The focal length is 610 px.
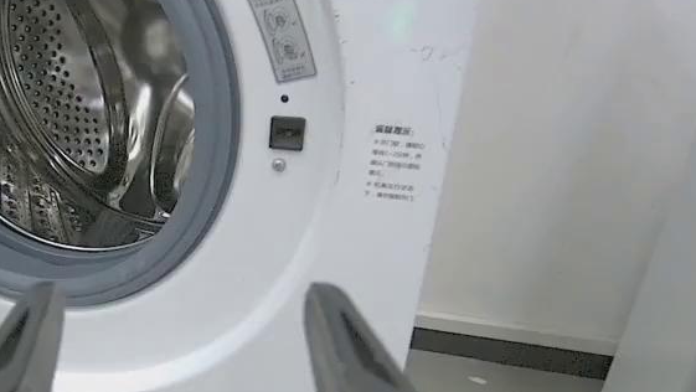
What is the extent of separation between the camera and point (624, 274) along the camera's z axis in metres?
0.971

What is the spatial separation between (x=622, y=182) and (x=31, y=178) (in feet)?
2.566

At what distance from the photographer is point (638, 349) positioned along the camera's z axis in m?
0.799

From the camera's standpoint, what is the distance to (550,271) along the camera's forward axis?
98.0 centimetres

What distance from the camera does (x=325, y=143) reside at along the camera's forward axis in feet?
1.344

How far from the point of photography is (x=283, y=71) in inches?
15.67

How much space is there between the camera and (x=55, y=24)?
74.5cm

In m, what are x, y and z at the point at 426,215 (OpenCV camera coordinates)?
(0.046, 0.013, 0.407)

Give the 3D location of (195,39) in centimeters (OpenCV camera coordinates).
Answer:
(-9.6, -10.1, 38.9)

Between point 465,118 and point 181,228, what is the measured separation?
0.562m

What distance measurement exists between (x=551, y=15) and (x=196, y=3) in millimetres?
598

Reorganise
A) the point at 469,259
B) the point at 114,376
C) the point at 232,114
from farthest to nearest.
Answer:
the point at 469,259 → the point at 114,376 → the point at 232,114

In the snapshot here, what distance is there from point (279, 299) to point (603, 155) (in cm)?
61.4

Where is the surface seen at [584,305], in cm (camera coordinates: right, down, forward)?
(33.3, 16.3, 99.3)

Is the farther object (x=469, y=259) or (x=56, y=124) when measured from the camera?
(x=469, y=259)

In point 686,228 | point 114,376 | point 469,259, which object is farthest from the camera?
point 469,259

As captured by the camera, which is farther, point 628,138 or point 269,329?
point 628,138

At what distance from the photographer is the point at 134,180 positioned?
838 millimetres

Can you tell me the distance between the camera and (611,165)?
3.026 feet

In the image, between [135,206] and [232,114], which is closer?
[232,114]

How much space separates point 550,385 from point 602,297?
152 millimetres

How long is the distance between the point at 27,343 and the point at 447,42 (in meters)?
0.321

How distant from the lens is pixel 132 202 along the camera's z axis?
0.848 m
